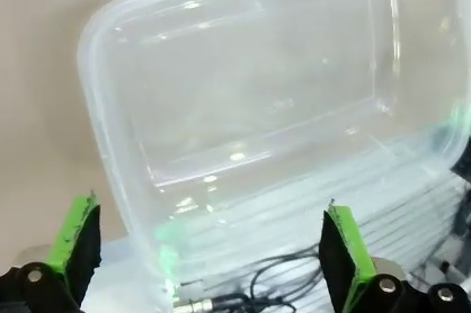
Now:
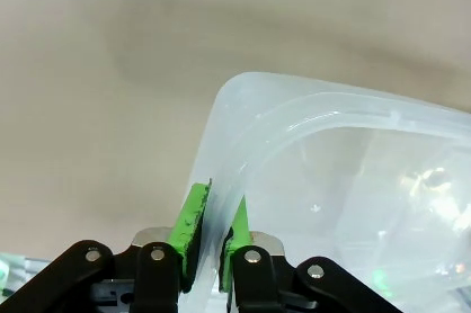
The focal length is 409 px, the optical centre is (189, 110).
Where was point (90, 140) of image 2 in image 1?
[255, 40]
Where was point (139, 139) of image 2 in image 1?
[297, 22]
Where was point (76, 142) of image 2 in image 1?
[243, 47]
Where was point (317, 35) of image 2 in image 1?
out of view
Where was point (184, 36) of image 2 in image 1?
out of view
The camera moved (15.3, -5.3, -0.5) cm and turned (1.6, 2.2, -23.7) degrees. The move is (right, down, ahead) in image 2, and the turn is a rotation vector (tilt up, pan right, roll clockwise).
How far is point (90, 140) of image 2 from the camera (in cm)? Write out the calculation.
Match in image 1: (255, 40)
Lens distortion: small
Corrected for the turn = (255, 40) rotated by (-1.6, -2.2, 23.7) degrees = (259, 81)
Disparity in x = 259 - 90 = 169 px
Pixels from centre = 259 - 189 = 70 px
Depth = (focal length × move right - pixels from centre × move ahead) / disparity = (409 × 15.3 - 70 × (-0.5)) / 169 = (6257.7 - (-35)) / 169 = 6292.7 / 169 = 37.2 cm
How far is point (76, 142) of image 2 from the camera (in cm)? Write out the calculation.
Match in image 1: (243, 47)
Lens distortion: small
Corrected for the turn = (243, 47) rotated by (-1.6, -2.2, 23.7) degrees = (246, 82)
Disparity in x = 246 - 76 = 170 px
Pixels from centre = 246 - 189 = 57 px
Depth = (focal length × move right - pixels from centre × move ahead) / disparity = (409 × 15.3 - 57 × (-0.5)) / 170 = (6257.7 - (-28.5)) / 170 = 6286.2 / 170 = 37.0 cm
